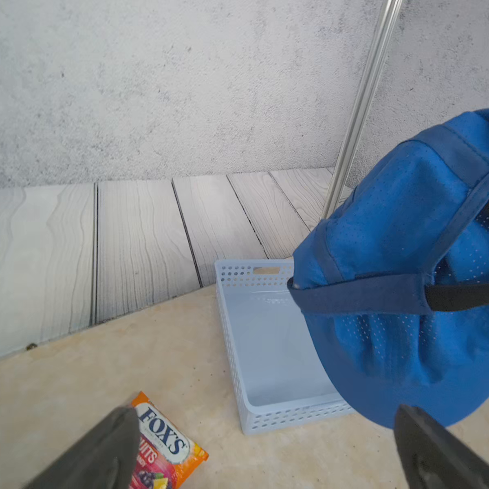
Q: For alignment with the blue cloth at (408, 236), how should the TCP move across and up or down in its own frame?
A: right: 83 mm, up: 30 mm
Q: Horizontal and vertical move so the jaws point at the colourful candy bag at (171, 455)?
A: left: 107 mm, down: 266 mm
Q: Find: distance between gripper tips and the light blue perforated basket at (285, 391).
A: 399 mm
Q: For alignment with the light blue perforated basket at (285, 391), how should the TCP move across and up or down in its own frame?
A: right: 46 mm, down: 304 mm
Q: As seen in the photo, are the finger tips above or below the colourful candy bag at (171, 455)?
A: above
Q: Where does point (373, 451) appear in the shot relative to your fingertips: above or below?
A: below
